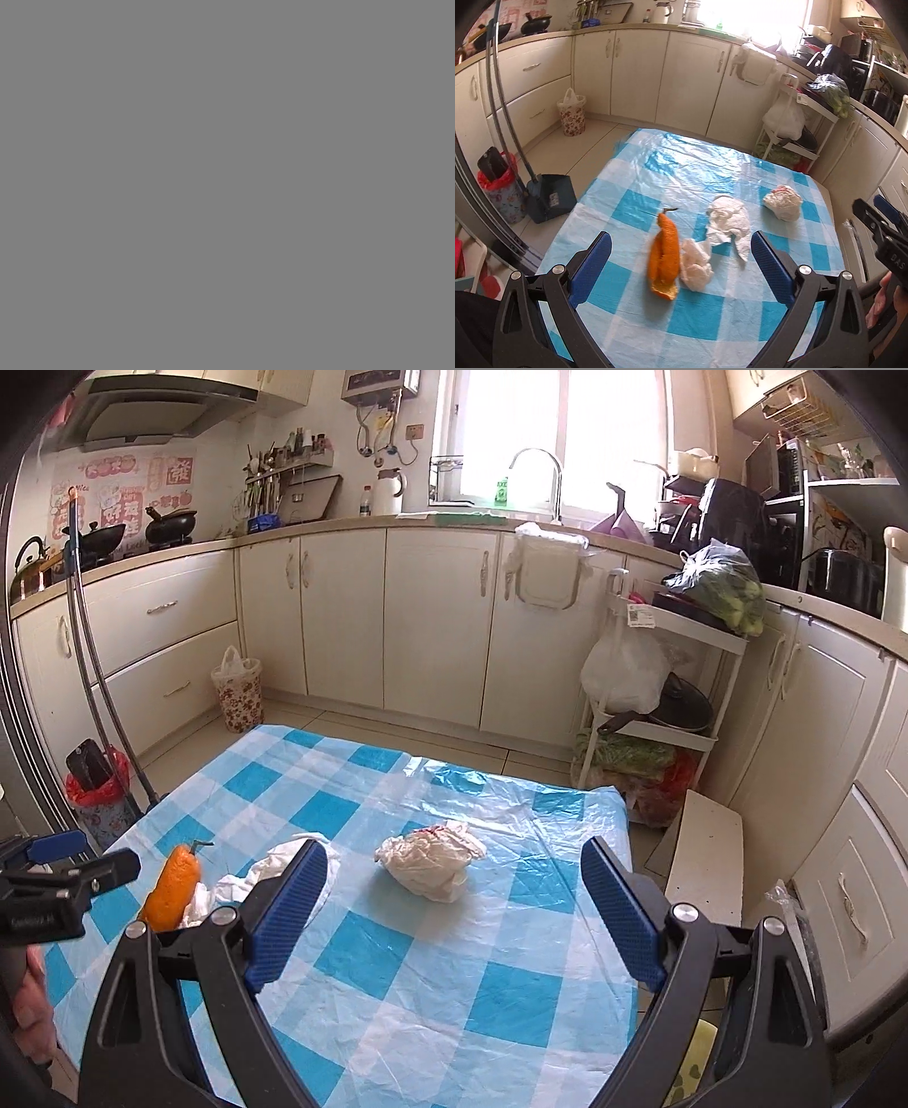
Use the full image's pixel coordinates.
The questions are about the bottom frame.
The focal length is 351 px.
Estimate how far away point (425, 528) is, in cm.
91.5
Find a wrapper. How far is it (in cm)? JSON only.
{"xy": [428, 862], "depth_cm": 24.8}
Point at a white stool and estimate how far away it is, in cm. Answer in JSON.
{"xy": [707, 853], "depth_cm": 51.4}
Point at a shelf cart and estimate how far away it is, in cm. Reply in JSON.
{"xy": [689, 628], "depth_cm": 61.0}
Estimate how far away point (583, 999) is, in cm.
18.3
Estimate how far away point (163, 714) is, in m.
1.002
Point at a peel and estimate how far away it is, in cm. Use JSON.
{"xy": [174, 887], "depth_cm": 19.6}
